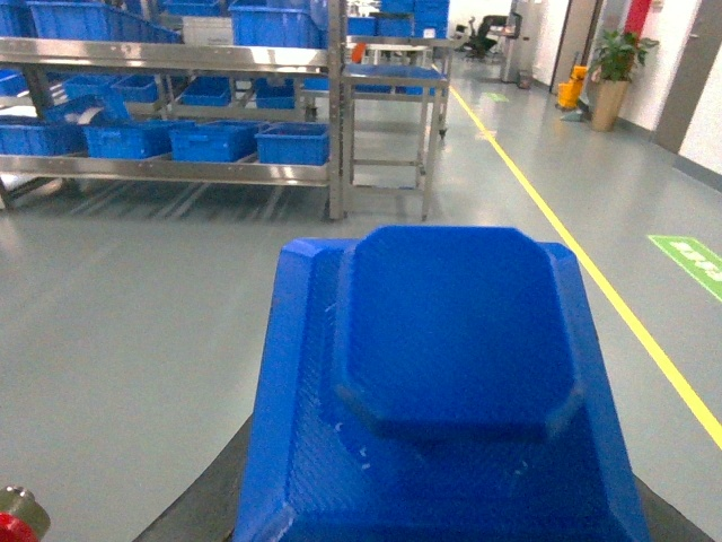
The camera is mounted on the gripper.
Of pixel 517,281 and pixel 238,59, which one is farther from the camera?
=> pixel 238,59
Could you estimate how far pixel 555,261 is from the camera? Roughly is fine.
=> 7 centimeters
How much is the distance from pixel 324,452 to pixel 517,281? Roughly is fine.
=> 4 centimeters
